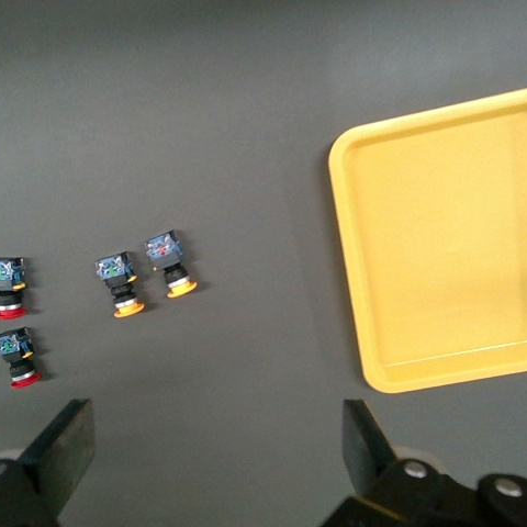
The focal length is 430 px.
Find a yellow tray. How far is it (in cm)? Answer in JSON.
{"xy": [458, 197], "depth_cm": 50.0}
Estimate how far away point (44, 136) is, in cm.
51.5
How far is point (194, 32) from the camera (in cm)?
47.5
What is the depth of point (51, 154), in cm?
52.0
